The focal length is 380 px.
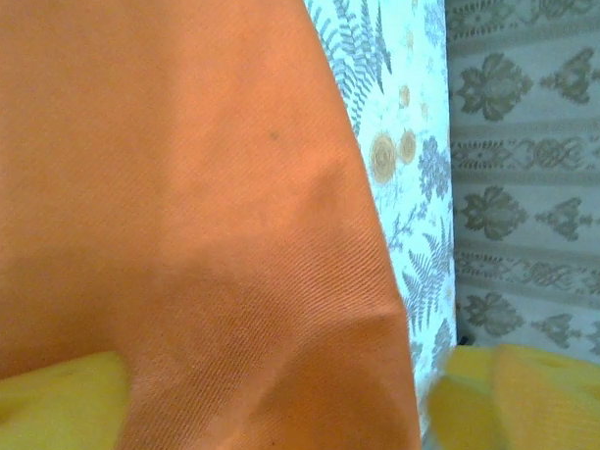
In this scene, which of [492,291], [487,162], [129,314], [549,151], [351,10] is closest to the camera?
[129,314]

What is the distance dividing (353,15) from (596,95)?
259mm

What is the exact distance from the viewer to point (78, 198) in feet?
0.350

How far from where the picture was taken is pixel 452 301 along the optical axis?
428 millimetres

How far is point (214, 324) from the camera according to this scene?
14.1cm

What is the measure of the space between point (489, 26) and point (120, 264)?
1.363 feet

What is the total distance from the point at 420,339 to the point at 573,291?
0.626ft

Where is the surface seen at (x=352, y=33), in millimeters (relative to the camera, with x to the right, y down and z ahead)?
(33, -119, 237)

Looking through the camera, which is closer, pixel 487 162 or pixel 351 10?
pixel 351 10

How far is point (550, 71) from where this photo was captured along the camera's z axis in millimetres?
358

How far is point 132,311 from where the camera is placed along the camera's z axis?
0.120 m

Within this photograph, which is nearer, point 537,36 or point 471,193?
point 537,36

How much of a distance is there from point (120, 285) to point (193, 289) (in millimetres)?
27

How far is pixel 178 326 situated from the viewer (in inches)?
5.17

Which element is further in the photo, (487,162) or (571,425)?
(487,162)

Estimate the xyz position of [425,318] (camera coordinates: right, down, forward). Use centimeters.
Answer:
(12.2, 9.1, 37.1)

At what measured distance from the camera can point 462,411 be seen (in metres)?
0.116

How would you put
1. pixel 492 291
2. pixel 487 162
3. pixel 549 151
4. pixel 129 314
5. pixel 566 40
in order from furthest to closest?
pixel 492 291 → pixel 487 162 → pixel 549 151 → pixel 566 40 → pixel 129 314

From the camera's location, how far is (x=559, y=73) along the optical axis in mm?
355

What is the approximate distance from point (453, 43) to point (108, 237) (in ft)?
1.368

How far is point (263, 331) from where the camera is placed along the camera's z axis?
0.497ft

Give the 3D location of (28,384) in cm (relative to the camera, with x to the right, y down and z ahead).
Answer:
(-5.4, 3.2, 7.5)

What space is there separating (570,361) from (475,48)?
1.312 ft
